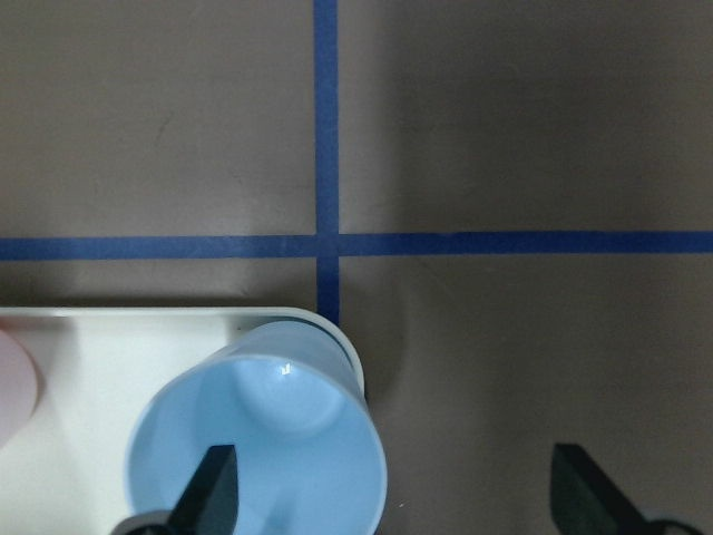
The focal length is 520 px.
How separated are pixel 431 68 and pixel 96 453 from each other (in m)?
0.229

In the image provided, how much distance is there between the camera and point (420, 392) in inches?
9.39

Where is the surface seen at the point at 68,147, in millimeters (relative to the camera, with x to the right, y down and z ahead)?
(-124, -52, 220)

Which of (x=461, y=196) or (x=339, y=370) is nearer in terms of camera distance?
(x=339, y=370)

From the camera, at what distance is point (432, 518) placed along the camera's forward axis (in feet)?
0.813

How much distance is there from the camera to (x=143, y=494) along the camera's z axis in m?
0.158

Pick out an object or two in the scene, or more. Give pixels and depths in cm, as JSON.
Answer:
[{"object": "light blue IKEA cup", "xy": [262, 446], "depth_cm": 22.4}]

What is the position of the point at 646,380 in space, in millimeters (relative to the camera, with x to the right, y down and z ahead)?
(133, 51, 239)

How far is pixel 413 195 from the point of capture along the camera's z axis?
22.5 cm

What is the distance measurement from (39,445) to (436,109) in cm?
23.5

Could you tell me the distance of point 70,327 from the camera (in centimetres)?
23.0

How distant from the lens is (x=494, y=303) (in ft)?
0.764

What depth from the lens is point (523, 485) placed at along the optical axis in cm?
24.6

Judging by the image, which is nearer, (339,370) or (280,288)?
(339,370)

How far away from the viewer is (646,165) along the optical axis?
225 mm

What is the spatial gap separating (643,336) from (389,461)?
0.131 meters

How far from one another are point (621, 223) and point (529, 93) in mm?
70
